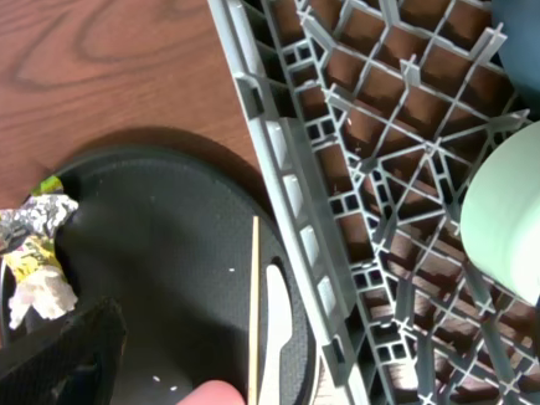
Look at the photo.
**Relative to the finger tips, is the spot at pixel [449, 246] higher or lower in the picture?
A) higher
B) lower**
A) higher

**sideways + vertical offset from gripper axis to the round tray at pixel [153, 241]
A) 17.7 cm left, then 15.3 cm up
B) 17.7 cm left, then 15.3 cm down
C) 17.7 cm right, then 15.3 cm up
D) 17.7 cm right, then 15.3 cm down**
B) 17.7 cm left, then 15.3 cm down

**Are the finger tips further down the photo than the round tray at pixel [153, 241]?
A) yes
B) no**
A) yes

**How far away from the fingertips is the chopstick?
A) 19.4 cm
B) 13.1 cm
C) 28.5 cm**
C) 28.5 cm

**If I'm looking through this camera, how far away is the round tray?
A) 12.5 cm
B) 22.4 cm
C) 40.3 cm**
C) 40.3 cm

